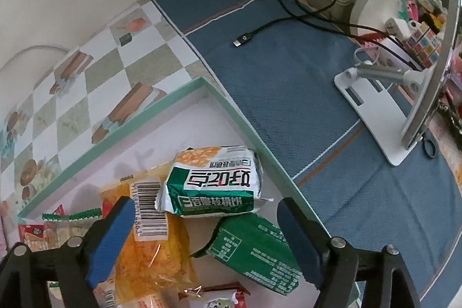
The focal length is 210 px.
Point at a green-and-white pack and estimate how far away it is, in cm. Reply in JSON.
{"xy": [214, 180], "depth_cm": 13.3}
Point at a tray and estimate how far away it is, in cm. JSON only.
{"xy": [154, 134], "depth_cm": 20.6}
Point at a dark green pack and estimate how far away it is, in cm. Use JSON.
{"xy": [252, 249], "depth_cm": 12.5}
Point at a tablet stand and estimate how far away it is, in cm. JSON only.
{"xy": [372, 101], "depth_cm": 16.6}
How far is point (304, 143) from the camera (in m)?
0.17
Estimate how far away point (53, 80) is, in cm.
30.0
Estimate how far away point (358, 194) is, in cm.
14.4
